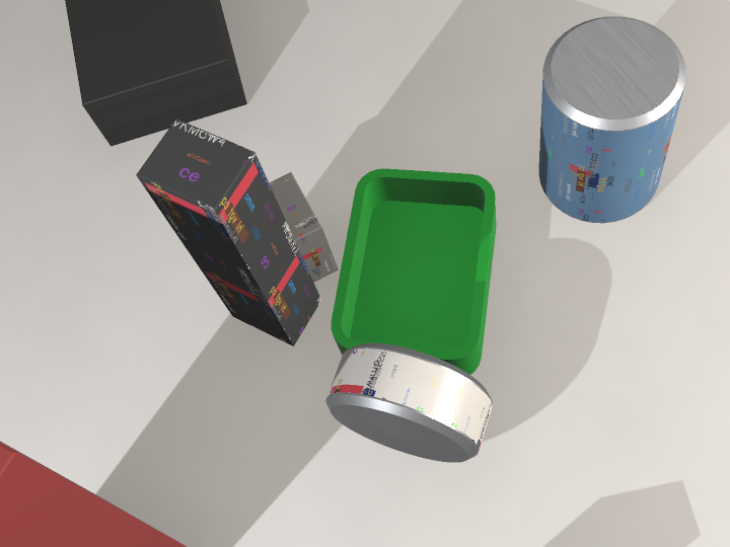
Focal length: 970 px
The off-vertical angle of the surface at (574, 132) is 0 degrees.
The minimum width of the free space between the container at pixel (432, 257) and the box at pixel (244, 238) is 0.017 m.
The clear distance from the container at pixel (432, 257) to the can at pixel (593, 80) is 0.034 m.
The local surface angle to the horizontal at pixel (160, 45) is 0 degrees.
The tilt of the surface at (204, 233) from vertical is 0 degrees.
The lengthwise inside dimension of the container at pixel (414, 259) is 0.107 m.
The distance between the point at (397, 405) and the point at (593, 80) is 0.199 m.
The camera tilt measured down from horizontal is 64 degrees.
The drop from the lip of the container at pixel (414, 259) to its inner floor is 0.029 m.
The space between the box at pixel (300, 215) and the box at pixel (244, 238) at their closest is 0.004 m.
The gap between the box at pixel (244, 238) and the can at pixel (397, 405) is 0.046 m.
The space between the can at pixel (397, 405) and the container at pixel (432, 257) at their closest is 0.006 m.
